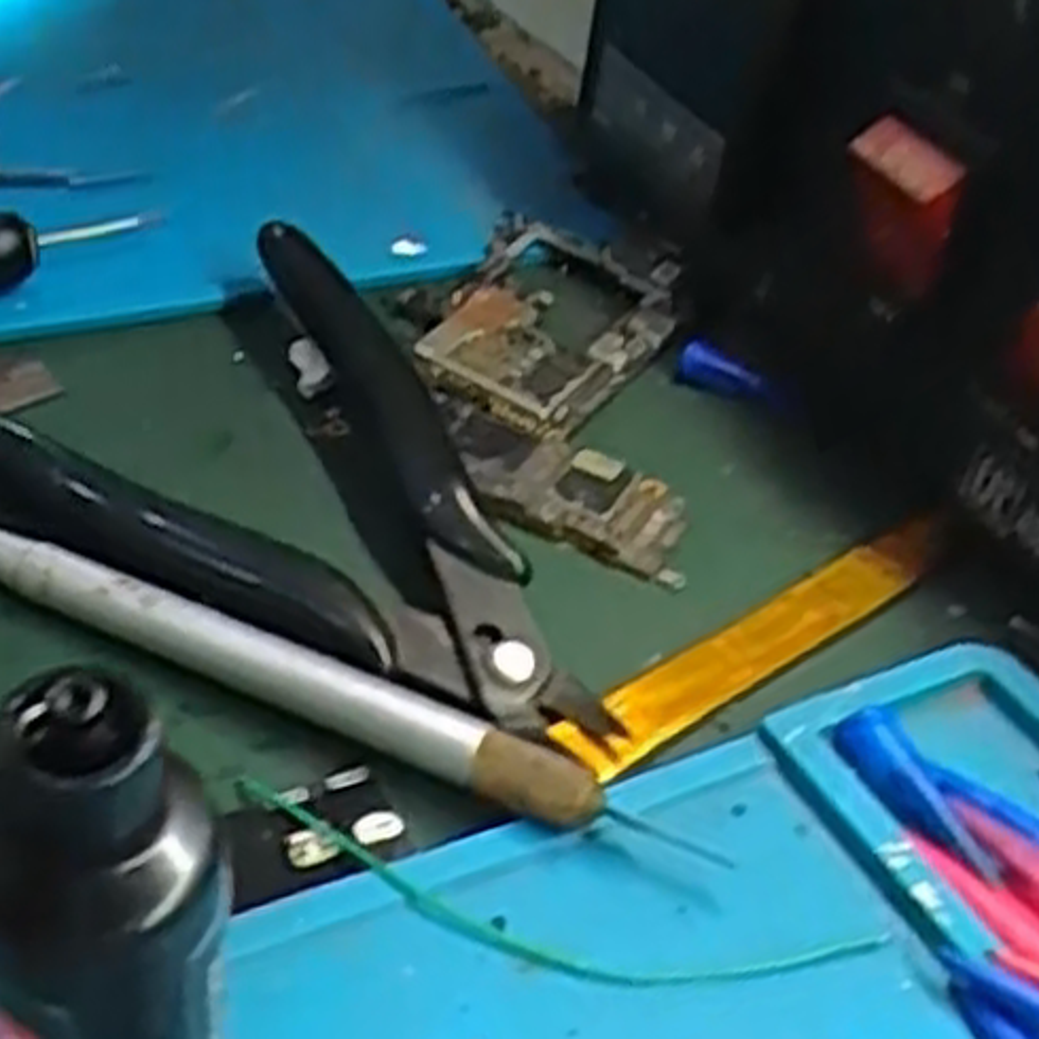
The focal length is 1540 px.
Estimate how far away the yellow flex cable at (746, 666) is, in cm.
22.5
